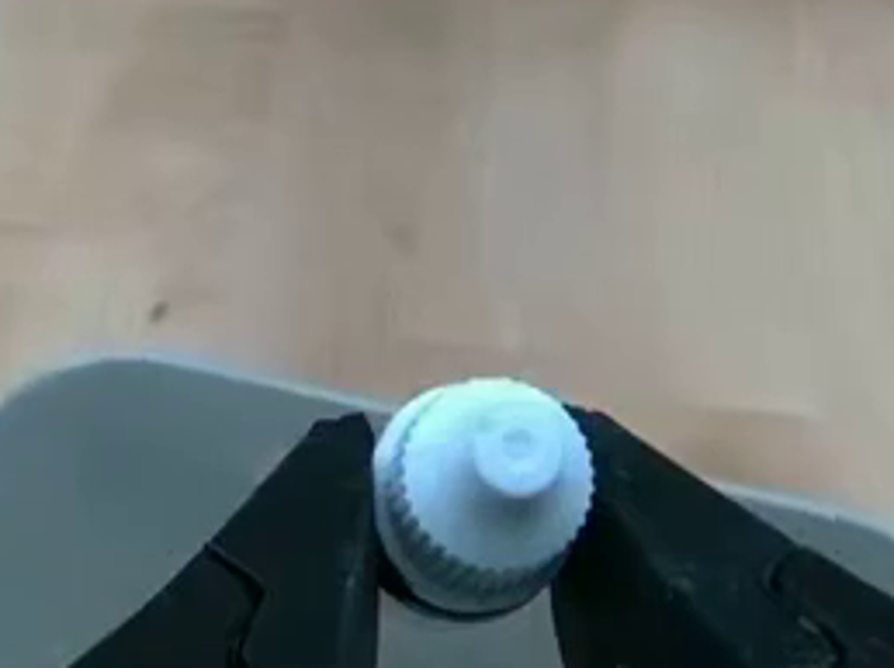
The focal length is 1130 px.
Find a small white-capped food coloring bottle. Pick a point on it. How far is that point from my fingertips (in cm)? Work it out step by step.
Where the fingertips would meet: pixel (448, 444), depth ≈ 11.0 cm
Small white-capped food coloring bottle: pixel (479, 500), depth ≈ 8.2 cm
Ahead = object depth − fingertip depth = 8.2 − 11.0 = -2.8 cm
Right of the fingertips ≈ 0.0 cm
Down from the fingertips ≈ -0.1 cm
Total distance = √(ahead² + right² + down²) = √((-2.8)² + 0.0² + (-0.1)²) = 2.8 cm
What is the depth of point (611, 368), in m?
0.252
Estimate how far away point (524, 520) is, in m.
0.083
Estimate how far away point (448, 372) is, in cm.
25.3
